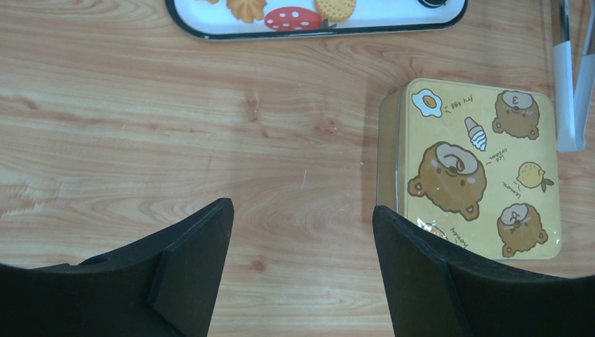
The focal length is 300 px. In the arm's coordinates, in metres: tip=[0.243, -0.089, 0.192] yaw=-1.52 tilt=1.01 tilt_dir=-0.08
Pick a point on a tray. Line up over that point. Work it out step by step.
Tray: at (203, 17)
Going straight down, the gripper lands at: (267, 208)
Gap right in the image ≈ -0.078 m
Gap up in the image ≈ 0.204 m
Image right, in the arm's axes = (cos(yaw), sin(yaw)) = (cos(-1.52), sin(-1.52)) = (0.051, -0.999)
Image up, in the arm's axes = (-sin(yaw), cos(yaw)) = (0.999, 0.051)
Move = gap right · image right + gap up · image up = -0.078 · (0.051, -0.999) + 0.204 · (0.999, 0.051) = (0.200, 0.088) m
New position = tip + move = (0.243, -0.089) + (0.200, 0.088) = (0.443, -0.001) m
Distance to move = √(0.200² + 0.088²) = 0.219 m
Lined up already (within 0.02 m)? 0.219 ≥ 0.02, so no
